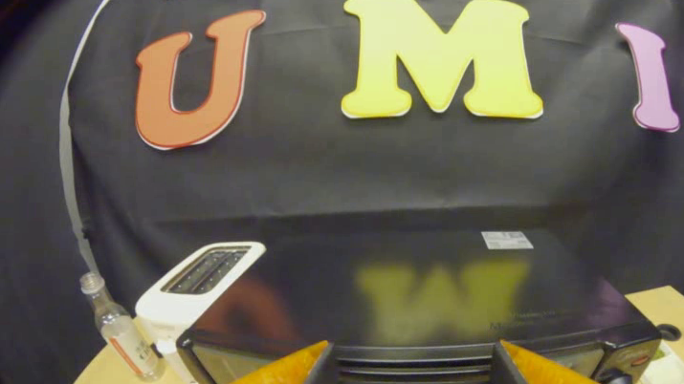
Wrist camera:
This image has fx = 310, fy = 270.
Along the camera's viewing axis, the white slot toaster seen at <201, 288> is 312 millimetres out.
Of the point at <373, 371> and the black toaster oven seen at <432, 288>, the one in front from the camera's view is the point at <373, 371>.
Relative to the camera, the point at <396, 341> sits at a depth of 152 millimetres.
